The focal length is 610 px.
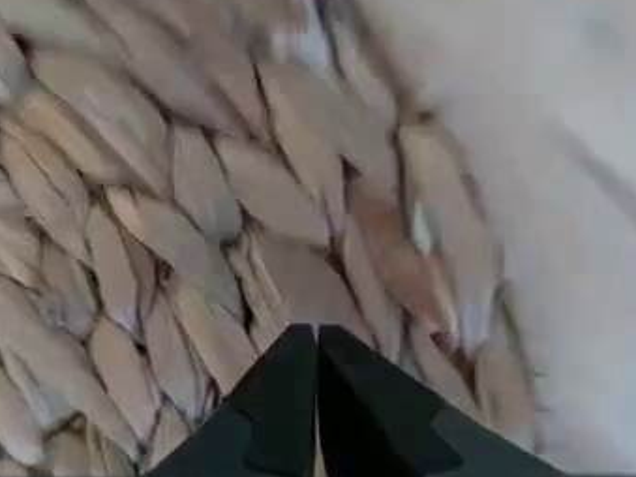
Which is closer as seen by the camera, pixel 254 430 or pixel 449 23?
pixel 254 430

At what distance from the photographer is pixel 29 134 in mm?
119

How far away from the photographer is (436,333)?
12.1cm

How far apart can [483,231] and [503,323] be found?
0.02m

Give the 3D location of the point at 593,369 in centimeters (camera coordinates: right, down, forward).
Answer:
(5.6, 2.7, 12.9)

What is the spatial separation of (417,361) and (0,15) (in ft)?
0.35

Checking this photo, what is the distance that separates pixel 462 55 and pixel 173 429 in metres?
0.10

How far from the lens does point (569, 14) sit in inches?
4.85

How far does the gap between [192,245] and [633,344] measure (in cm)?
9.2

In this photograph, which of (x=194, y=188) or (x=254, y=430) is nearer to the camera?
(x=254, y=430)

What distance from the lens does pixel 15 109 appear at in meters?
0.12

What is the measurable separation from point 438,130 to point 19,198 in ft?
0.28

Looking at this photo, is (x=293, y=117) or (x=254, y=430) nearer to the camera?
(x=254, y=430)

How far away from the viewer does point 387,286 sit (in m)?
0.12

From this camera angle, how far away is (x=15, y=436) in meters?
0.12

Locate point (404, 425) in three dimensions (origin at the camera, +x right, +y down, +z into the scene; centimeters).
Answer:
(0.9, 2.1, 6.8)

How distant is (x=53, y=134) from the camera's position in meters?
0.12

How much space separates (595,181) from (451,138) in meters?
0.03

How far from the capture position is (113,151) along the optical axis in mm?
118

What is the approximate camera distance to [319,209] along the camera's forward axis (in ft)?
0.39

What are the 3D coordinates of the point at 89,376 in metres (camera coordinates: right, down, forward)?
(-0.047, 0.029, 0.121)
